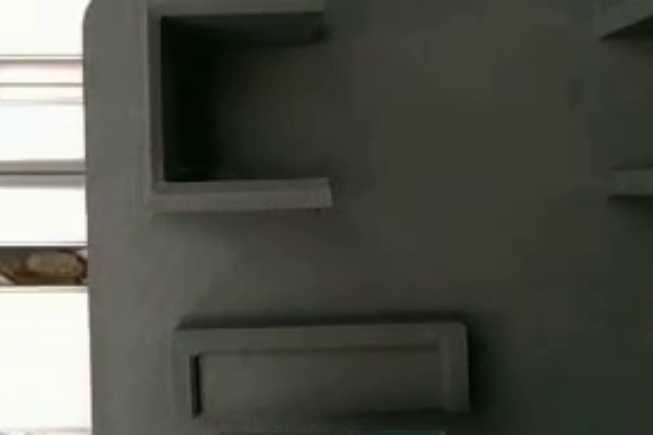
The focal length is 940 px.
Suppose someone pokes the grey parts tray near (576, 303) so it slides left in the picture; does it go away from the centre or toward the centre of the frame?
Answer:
toward the centre
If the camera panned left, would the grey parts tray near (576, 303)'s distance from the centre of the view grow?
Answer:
yes
